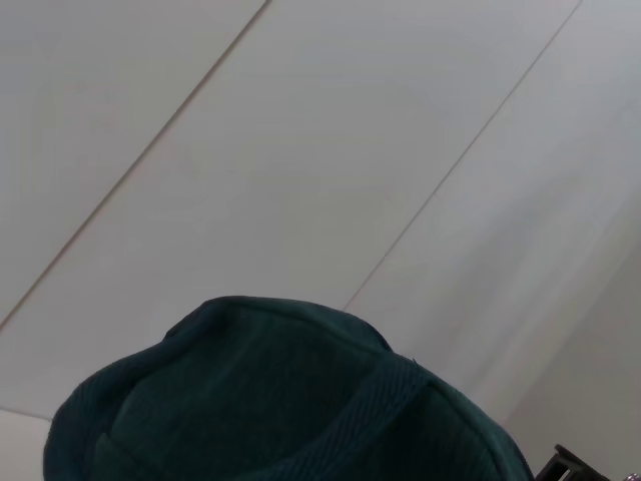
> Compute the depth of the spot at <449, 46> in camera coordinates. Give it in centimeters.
63.3
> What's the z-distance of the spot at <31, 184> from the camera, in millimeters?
395
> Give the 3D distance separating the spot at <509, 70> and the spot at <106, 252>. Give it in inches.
20.9
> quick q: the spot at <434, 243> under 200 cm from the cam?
Yes.
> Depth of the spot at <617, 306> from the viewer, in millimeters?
1764
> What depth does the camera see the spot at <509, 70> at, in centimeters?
74.5
